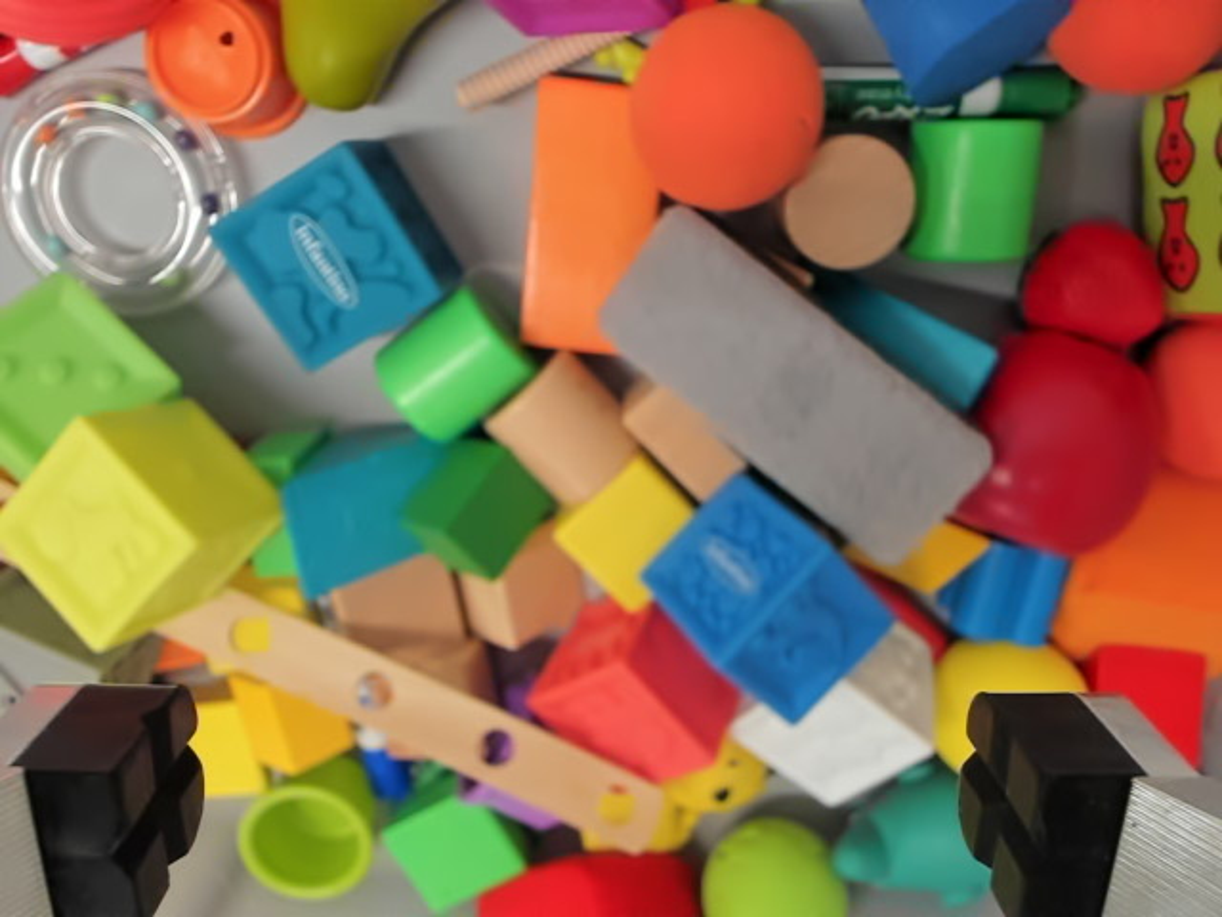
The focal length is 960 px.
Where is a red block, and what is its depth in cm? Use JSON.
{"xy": [631, 692], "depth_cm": 34.4}
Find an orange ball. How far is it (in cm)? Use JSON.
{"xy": [728, 106], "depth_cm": 27.7}
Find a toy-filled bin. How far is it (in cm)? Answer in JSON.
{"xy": [230, 354], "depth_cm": 37.4}
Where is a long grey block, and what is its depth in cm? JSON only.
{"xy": [793, 383], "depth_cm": 30.4}
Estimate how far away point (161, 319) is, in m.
0.369
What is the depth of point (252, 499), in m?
0.327
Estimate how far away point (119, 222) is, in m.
0.357
